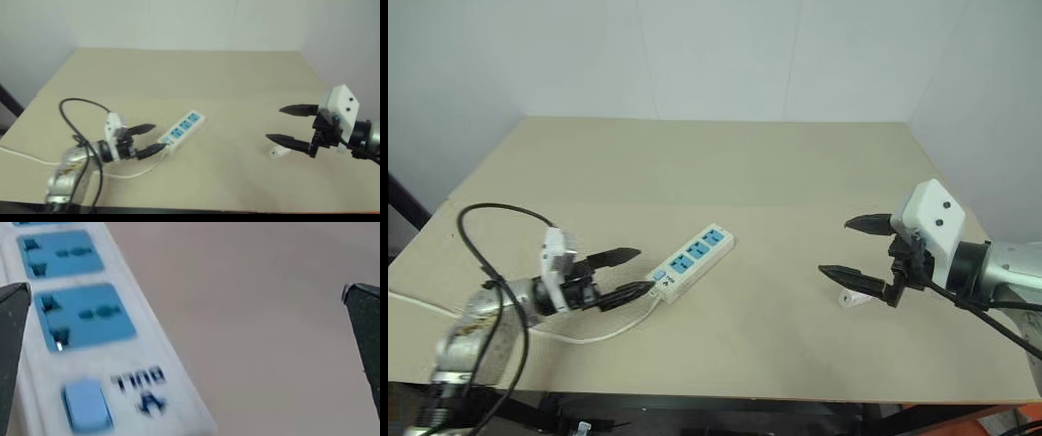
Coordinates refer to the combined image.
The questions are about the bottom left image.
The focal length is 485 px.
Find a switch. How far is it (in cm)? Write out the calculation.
Location: (85, 406)
Edges: (78, 381), (95, 434)
Size in pixels = sqrt((95 - 78)**2 + (434 - 381)**2) = 56 px
True size ~ 1.8 cm
Distance from the camera = focal length * true size / size in pixels = 485 * 1.8 / 56 = 15.6 cm
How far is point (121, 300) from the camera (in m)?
0.196
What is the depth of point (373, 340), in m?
0.093
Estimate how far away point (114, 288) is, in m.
0.201
